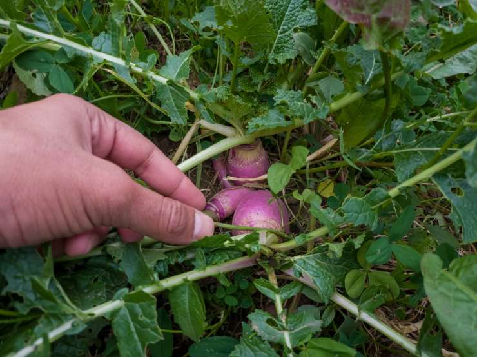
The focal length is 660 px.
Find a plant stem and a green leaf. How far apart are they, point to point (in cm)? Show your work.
Plant stem: pixel (390, 192), depth ~ 35.3 cm
Green leaf: pixel (291, 327), depth ~ 36.2 cm
Gap across the image ~ 9.0 cm
Depth gap = 36.2 - 35.3 = 0.9 cm
Distance = sqrt(gap across the image**2 + depth gap**2) = sqrt(9.0**2 + 0.9**2) = 9.0 cm
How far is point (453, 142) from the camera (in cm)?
36.3
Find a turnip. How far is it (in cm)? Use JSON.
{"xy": [261, 212], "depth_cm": 40.9}
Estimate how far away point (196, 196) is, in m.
0.407
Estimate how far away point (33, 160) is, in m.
0.313
